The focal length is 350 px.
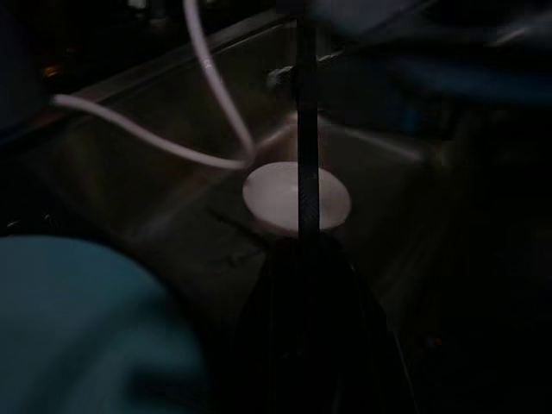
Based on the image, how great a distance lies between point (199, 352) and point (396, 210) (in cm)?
43.3

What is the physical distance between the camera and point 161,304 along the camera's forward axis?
17.9 centimetres

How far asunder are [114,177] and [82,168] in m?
0.044

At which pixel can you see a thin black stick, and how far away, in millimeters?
(307, 137), 101 millimeters

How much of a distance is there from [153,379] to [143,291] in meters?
0.044

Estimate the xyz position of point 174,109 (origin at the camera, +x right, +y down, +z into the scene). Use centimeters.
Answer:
(-13.4, -12.5, 46.3)

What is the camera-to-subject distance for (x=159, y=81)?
431mm

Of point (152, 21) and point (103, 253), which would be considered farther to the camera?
point (152, 21)

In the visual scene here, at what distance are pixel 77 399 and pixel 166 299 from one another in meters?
0.055

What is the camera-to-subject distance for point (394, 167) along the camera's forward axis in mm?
596

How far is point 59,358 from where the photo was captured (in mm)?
156

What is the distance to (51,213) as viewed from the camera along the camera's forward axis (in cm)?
23.4

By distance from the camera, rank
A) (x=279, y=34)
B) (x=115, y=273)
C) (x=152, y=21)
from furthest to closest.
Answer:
1. (x=279, y=34)
2. (x=152, y=21)
3. (x=115, y=273)

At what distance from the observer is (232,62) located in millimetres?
514

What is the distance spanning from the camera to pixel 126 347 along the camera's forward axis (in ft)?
0.535

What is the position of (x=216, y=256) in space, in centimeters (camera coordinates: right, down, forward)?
(-8.2, 7.1, 47.8)

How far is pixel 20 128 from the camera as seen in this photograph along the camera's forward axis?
32.4 cm

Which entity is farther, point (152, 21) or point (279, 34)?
point (279, 34)
